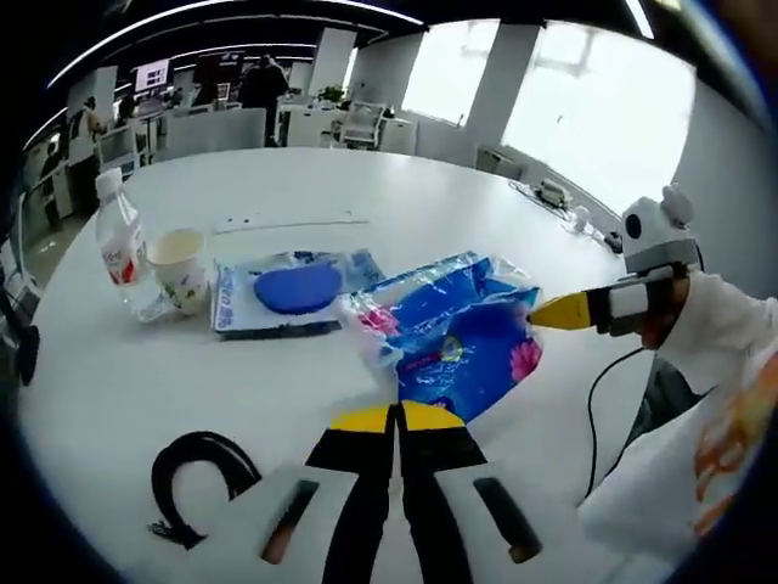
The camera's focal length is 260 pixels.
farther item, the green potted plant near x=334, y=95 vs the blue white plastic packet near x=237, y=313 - The green potted plant.
